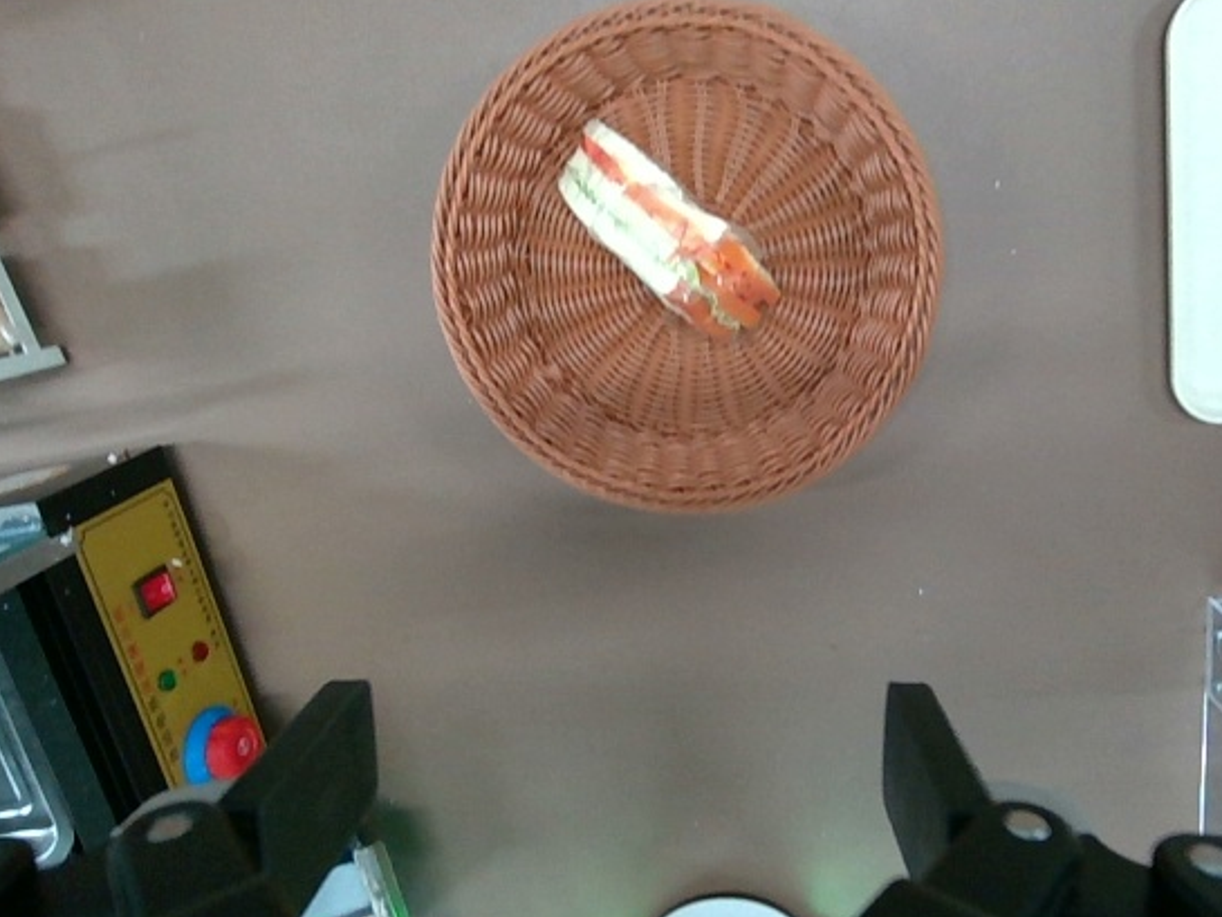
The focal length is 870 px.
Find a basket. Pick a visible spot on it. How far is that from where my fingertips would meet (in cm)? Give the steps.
Where the fingertips would meet: pixel (636, 696), depth ~ 16.3 cm
Basket: pixel (653, 415), depth ~ 56.7 cm
Ahead = object depth - fingertip depth = 56.7 - 16.3 = 40.4 cm
Right of the fingertips ~ -1.9 cm
Down from the fingertips ~ -5.4 cm
Straight-line distance = sqrt(ahead**2 + right**2 + down**2) = sqrt(40.4**2 + (-1.9)**2 + (-5.4)**2) = 40.8 cm
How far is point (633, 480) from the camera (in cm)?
54.1
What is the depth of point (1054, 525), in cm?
58.8
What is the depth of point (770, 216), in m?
0.531
